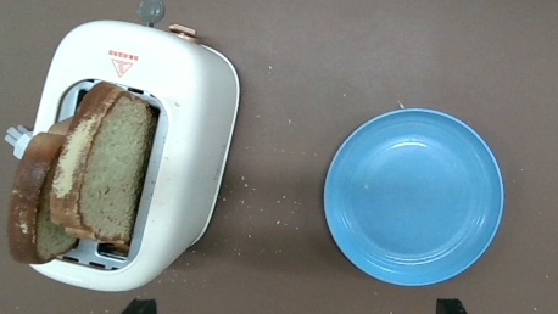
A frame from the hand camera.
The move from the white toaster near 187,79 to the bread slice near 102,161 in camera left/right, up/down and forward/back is 3.9 cm to the left, 6.1 cm down and 6.1 cm back.
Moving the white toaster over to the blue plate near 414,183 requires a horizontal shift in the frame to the right.
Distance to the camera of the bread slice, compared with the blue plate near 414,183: closer.
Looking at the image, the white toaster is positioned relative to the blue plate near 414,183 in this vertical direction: up.
